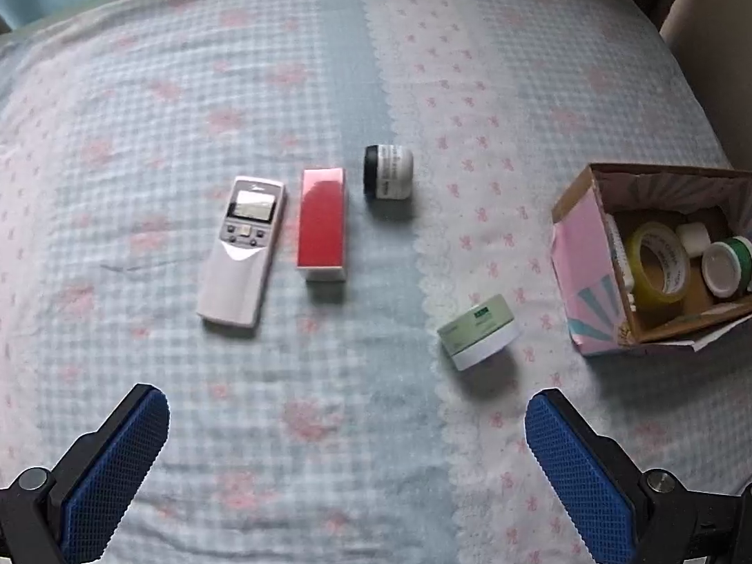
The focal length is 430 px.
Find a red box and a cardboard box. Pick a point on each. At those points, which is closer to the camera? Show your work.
Red box: pixel (323, 184), depth ≈ 42.5 cm
Cardboard box: pixel (603, 322), depth ≈ 34.3 cm
Compare the depths: 34.3 < 42.5
Closer: cardboard box
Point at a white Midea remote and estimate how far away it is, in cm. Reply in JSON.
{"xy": [235, 272], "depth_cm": 41.9}
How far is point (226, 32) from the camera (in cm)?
55.2
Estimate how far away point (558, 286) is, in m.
0.426
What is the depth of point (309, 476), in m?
0.358
